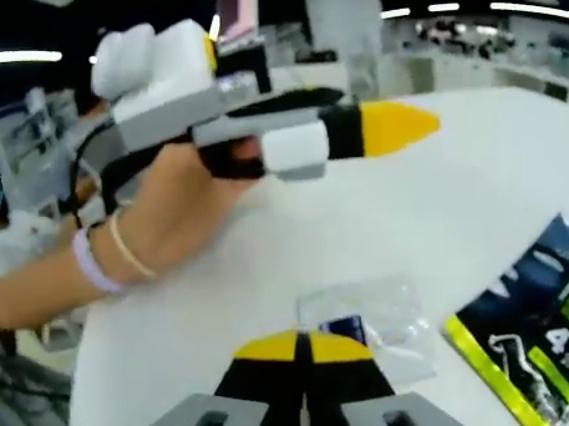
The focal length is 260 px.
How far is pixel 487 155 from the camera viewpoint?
232 mm

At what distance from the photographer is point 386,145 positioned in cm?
12.6

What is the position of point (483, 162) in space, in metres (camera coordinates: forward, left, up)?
(0.220, -0.211, 0.055)

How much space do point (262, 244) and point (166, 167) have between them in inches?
3.53

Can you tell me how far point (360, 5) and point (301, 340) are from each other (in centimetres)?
449.9

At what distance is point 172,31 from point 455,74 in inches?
112.90

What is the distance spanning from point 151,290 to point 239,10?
688 mm

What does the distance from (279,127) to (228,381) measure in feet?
0.401

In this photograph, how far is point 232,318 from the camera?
0.479 ft

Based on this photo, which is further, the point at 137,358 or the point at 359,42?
the point at 359,42

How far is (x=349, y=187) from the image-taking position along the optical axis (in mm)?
236

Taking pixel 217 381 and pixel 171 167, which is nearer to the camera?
pixel 217 381

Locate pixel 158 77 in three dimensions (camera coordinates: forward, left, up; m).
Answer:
(0.118, 0.069, 0.072)

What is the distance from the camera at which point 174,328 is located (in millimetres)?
147

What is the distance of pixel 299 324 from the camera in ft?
0.435

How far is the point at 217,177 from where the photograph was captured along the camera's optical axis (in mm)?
159

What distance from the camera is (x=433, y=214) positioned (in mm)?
177

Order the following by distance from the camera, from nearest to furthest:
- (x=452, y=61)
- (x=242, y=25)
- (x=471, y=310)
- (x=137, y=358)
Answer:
(x=471, y=310) → (x=137, y=358) → (x=242, y=25) → (x=452, y=61)

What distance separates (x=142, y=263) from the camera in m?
0.163

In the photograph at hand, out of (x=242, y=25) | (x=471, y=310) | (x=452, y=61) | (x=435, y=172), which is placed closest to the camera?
(x=471, y=310)

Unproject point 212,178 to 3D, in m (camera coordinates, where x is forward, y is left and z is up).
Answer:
(0.169, 0.048, 0.022)

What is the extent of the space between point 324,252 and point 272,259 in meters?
0.036

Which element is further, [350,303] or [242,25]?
[242,25]
